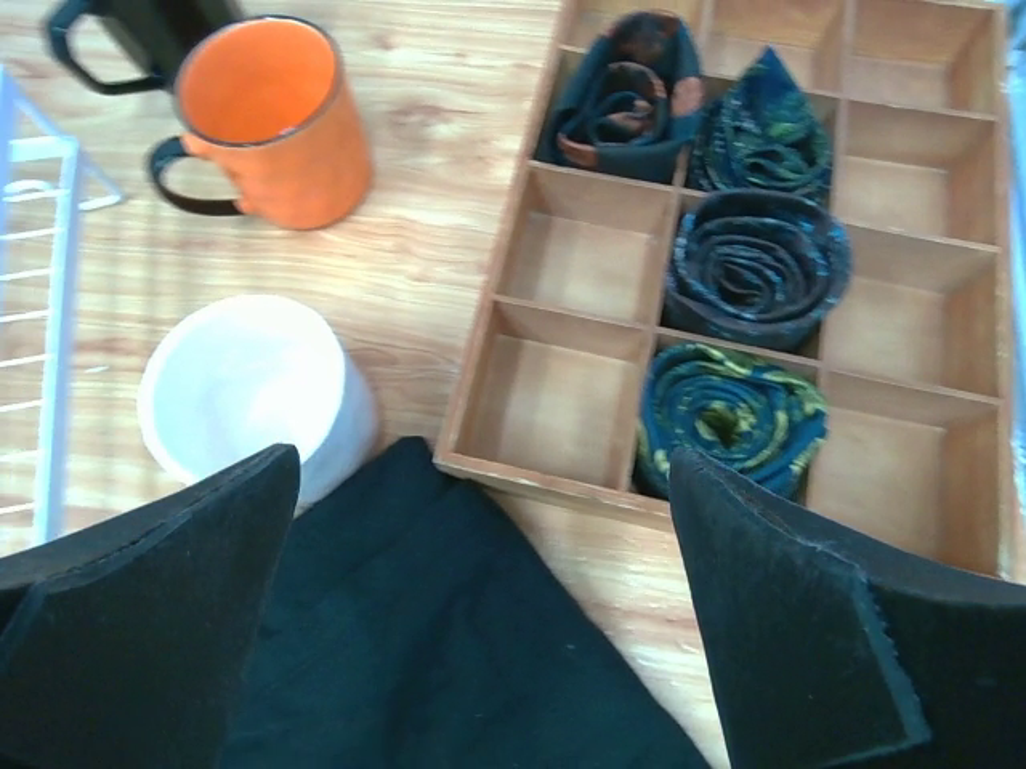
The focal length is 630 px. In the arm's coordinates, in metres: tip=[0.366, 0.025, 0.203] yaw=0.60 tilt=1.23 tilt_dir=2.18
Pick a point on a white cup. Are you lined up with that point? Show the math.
White cup: pixel (249, 393)
Spot straight below the gripper: (504, 540)
Error right in the image: about -0.136 m
Error up in the image: about 0.076 m
Image right, in the arm's axes = (cos(yaw), sin(yaw)) = (cos(0.60), sin(0.60)) = (0.825, 0.565)
Image up, in the arm's axes = (-sin(yaw), cos(yaw)) = (-0.565, 0.825)
Move = error right * image right + error up * image up = -0.136 * (0.825, 0.565) + 0.076 * (-0.565, 0.825) = (-0.155, -0.014) m
New position = tip + move = (0.366, 0.025) + (-0.155, -0.014) = (0.211, 0.011) m
Distance to move = sqrt((-0.155)^2 + (-0.014)^2) = 0.156 m
Lined up (within 0.02 m)? 0.156 >= 0.02, so no
